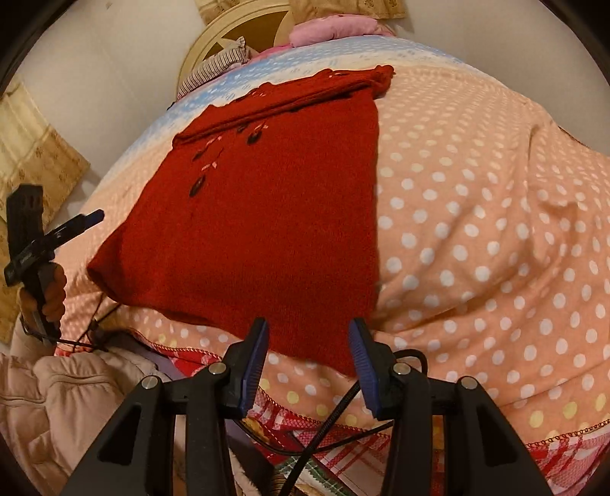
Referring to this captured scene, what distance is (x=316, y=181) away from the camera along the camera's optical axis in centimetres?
17.3

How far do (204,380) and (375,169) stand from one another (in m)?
0.170

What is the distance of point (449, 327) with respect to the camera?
131 mm

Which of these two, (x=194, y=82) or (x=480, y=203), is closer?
(x=480, y=203)

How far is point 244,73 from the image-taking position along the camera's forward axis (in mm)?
763

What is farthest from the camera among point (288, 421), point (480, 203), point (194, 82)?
point (194, 82)

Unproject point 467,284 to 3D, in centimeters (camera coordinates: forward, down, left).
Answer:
(12.2, 1.2, -9.9)

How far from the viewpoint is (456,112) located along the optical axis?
0.558ft

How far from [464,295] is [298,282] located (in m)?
0.110

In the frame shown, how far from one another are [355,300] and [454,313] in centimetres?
7.0

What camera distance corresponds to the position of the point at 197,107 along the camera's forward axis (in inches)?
24.97

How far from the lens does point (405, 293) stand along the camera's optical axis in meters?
0.138

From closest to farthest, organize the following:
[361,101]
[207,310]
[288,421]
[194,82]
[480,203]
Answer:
1. [480,203]
2. [288,421]
3. [207,310]
4. [361,101]
5. [194,82]

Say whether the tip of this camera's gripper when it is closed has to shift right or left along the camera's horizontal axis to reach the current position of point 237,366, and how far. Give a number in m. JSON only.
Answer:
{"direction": "left", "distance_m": 0.025}

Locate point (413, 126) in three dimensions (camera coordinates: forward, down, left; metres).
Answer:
(0.173, -0.126, -0.097)

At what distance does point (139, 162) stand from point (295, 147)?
0.596m

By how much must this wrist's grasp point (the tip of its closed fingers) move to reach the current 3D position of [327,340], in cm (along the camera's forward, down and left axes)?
(2.3, 1.4, -1.2)

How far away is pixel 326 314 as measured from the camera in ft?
0.496

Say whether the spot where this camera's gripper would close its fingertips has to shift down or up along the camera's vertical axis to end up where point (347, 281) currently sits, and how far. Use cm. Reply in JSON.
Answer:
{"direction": "up", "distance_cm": 2.6}

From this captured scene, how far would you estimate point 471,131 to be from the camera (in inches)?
5.90

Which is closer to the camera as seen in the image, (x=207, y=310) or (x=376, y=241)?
(x=376, y=241)

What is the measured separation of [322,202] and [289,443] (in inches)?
7.83

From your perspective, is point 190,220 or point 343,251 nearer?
point 343,251

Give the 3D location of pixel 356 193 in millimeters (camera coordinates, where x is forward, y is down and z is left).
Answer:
(158, -50, -35)

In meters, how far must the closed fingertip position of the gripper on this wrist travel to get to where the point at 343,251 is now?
0.053

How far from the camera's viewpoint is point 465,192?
128 millimetres

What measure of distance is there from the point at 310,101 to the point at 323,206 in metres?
0.190
